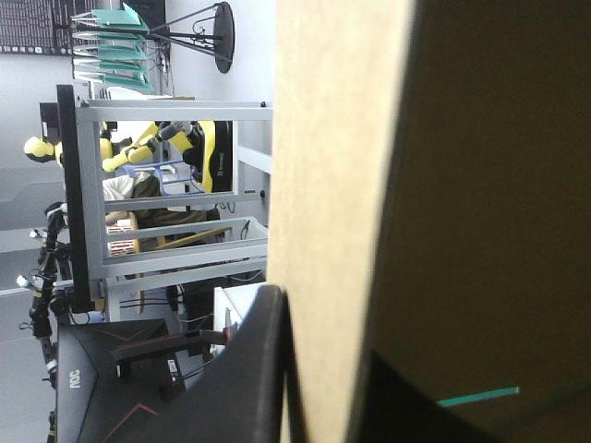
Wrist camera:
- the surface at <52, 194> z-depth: 4236 millimeters
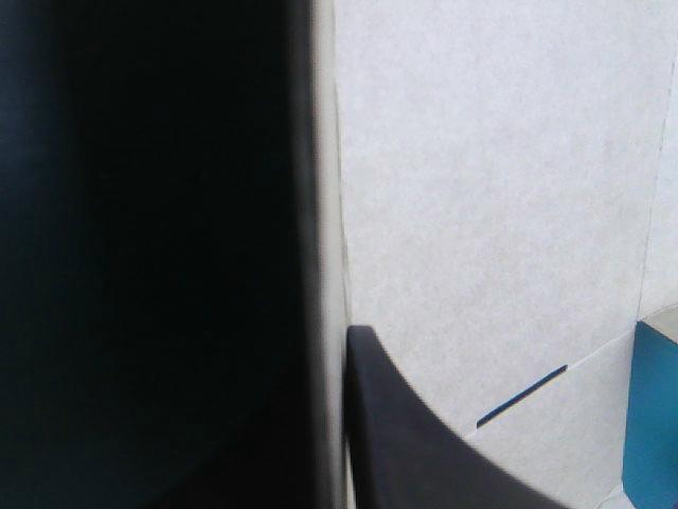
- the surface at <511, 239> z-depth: 192 millimeters
